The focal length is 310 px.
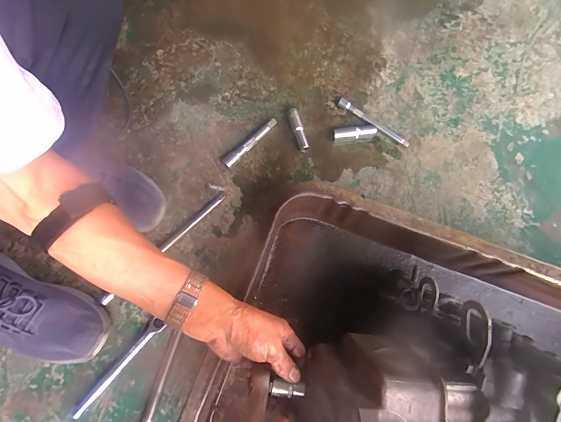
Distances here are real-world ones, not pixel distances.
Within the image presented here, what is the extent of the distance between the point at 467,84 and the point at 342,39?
26.3 cm

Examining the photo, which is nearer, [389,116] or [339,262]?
[339,262]

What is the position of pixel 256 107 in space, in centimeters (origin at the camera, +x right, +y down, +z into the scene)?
(-4.6, -19.7, 59.1)

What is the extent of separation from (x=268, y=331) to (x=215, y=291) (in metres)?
0.07

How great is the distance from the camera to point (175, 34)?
642 mm

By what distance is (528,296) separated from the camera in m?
0.49

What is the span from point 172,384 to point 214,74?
1.796 feet

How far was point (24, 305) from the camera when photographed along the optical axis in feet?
1.38

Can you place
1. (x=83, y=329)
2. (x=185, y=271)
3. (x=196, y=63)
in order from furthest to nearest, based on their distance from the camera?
(x=196, y=63)
(x=83, y=329)
(x=185, y=271)

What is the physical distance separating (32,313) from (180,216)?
24.0cm

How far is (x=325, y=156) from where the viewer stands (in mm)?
564

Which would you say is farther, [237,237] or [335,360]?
[237,237]

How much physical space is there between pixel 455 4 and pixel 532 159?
0.37m

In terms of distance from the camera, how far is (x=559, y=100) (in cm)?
60.4

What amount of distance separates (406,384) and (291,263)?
0.26 m

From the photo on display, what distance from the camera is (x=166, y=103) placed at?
58.3 cm

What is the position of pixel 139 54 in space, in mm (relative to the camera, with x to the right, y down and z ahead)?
(-278, -308, 608)

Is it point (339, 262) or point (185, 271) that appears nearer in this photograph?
point (185, 271)

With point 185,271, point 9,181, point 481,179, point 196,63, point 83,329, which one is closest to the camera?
point 9,181

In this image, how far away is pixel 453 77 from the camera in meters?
0.62

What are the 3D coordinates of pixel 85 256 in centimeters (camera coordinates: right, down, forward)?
(-18.2, 4.2, 28.9)

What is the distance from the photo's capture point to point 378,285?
49.4 cm

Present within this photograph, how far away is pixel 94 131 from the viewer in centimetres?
56.1
